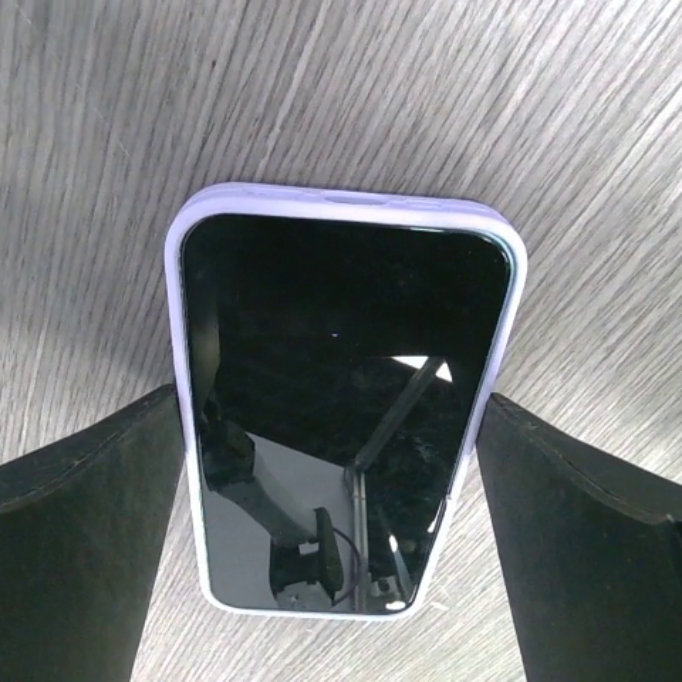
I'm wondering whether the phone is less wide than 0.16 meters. yes
